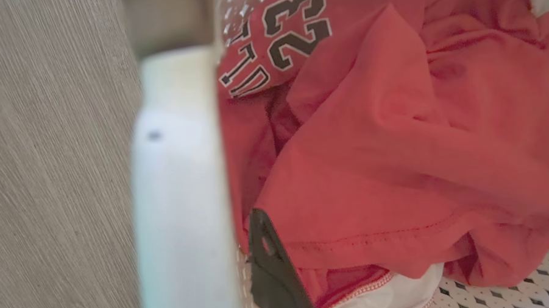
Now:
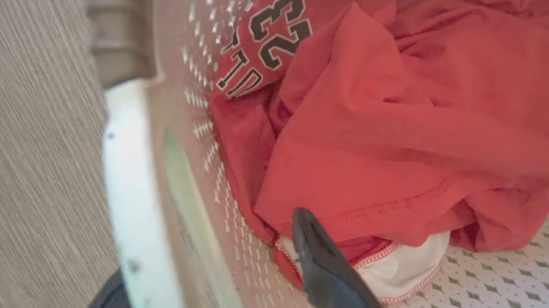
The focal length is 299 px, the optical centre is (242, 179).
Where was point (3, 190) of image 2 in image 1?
[3, 28]
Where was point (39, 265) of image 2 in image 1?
[25, 86]
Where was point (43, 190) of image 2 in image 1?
[31, 30]
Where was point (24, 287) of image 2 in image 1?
[12, 104]
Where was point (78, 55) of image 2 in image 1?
out of view
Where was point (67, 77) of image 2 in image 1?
out of view
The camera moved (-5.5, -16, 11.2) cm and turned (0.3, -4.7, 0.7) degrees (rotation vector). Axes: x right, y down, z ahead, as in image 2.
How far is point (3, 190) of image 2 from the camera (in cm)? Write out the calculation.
Same point in image 1: (3, 28)
Lens distortion: too large to triangulate
Estimated depth ~ 20.8 cm
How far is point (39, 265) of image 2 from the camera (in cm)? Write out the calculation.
Same point in image 1: (25, 86)
Lens distortion: small
With the camera's turn undone = (25, 86) rotated by (-0.3, 4.7, -0.7) degrees = (60, 95)
Disparity in y = 95 - 265 = -170 px
Pixels from centre = 95 - 179 = -84 px
Depth = (focal length * move down - pixels from centre * move ahead) / disparity = (299 * (-16) - (-84) * 11.2) / (-170) = (-4784 - (-940.8)) / (-170) = -3843.2 / (-170) = 22.6 cm
